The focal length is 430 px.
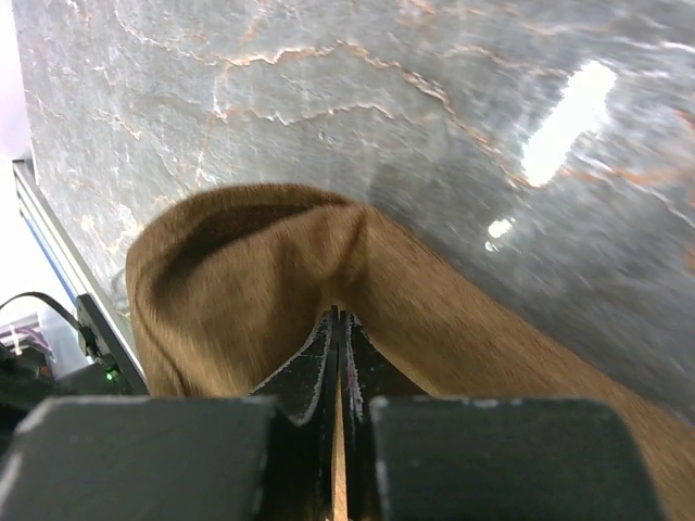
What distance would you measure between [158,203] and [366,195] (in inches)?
6.51

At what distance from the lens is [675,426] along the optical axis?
3.72 inches

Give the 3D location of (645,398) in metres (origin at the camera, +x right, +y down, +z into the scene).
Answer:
(0.071, 0.032, 0.099)

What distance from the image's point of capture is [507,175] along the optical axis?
107mm

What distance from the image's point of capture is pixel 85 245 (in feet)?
1.268

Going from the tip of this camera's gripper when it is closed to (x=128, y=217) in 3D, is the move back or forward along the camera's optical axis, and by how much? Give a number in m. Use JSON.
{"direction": "forward", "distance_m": 0.145}

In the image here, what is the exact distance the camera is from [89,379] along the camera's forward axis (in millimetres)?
361

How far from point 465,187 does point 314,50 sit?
70 mm

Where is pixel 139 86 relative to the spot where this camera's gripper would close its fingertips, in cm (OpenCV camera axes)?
(-11.1, -11.7, 8.2)

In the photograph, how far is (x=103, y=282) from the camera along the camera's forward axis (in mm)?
376

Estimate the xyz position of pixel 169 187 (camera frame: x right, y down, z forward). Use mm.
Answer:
(-99, -42, 237)

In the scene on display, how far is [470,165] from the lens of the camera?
11.4cm

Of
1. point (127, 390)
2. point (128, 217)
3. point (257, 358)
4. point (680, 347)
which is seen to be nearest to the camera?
point (680, 347)

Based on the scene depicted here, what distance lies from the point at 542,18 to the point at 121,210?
0.290 m

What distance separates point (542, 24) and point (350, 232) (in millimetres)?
72

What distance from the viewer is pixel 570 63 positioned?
92mm

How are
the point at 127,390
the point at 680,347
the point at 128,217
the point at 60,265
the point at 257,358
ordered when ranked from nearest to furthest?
the point at 680,347 → the point at 257,358 → the point at 128,217 → the point at 127,390 → the point at 60,265

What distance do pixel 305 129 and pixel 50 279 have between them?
0.520 metres

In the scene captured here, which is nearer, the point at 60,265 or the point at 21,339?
the point at 60,265

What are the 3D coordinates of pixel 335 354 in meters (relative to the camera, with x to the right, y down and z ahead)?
(-0.003, 0.023, 0.104)

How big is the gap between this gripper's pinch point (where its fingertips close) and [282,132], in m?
0.074

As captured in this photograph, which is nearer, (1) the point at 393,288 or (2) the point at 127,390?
(1) the point at 393,288

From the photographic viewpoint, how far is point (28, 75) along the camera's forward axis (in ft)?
1.199

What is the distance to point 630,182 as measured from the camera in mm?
90

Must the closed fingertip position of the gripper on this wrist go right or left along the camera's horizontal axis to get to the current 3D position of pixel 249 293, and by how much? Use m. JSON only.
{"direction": "left", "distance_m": 0.025}

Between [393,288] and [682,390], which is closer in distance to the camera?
[682,390]

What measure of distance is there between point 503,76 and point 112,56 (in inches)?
9.37
